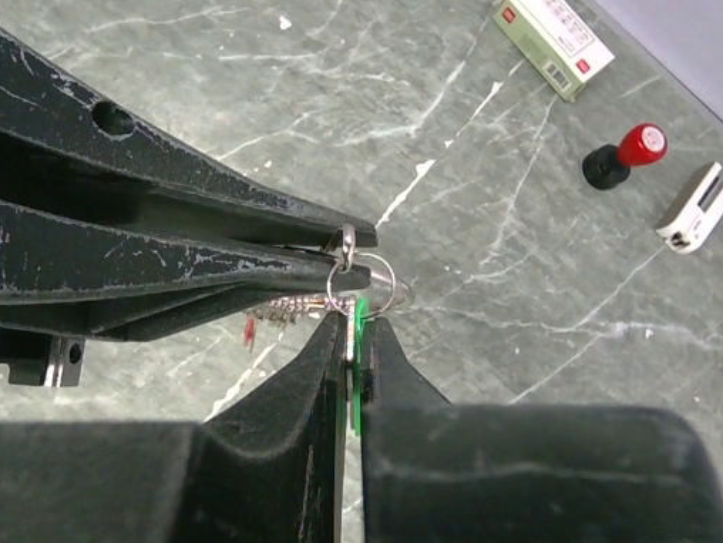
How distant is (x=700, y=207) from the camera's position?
53.0 cm

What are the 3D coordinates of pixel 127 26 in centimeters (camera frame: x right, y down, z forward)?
(-19.2, -20.1, 45.8)

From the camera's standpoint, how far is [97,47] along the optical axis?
44.8 cm

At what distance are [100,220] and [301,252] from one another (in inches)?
2.08

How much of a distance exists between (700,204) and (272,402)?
565 mm

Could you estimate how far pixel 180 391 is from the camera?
1.341 feet

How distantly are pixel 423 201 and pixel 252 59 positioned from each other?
0.19 metres

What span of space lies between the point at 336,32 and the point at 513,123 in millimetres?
186

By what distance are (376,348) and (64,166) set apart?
78 mm

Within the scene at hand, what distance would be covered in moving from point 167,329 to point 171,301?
2.5cm

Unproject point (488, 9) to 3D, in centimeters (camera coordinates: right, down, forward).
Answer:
(12.8, -26.4, 55.1)

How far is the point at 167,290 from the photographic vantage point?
13.5cm

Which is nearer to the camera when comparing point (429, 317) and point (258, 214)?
point (258, 214)

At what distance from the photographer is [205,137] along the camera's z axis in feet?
1.49

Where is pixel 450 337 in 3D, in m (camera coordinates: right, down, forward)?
(0.075, 0.054, 0.468)

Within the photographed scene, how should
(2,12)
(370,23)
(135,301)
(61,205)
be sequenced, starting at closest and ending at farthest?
(61,205)
(135,301)
(2,12)
(370,23)

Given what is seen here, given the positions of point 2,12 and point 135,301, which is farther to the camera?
point 2,12

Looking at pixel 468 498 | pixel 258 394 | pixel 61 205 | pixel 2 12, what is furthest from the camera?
pixel 2 12

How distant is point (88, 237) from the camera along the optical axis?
123 mm

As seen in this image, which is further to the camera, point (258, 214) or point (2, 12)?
point (2, 12)

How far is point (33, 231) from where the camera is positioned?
4.47 inches

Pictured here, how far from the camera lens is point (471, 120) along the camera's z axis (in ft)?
1.70

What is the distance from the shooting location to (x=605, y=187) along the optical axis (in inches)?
20.87
